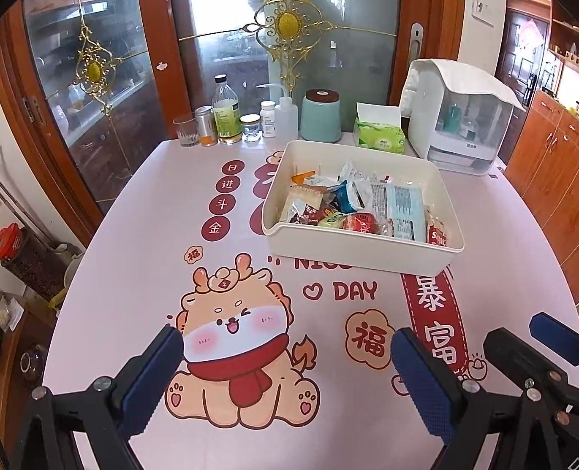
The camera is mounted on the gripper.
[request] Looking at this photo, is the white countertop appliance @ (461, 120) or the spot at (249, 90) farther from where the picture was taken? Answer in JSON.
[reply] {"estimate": "spot at (249, 90)"}
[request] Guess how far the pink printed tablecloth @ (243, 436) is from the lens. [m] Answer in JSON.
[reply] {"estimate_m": 0.241}
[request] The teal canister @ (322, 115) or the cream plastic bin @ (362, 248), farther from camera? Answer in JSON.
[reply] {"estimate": "teal canister"}
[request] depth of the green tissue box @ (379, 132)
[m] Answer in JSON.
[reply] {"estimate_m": 0.608}
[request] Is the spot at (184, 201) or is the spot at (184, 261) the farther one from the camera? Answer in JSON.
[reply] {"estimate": "spot at (184, 201)"}
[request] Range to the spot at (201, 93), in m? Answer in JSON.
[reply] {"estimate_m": 0.656}
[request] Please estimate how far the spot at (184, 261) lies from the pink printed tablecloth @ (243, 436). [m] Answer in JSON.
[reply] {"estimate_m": 0.294}
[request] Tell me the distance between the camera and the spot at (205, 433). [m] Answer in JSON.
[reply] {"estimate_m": 0.240}
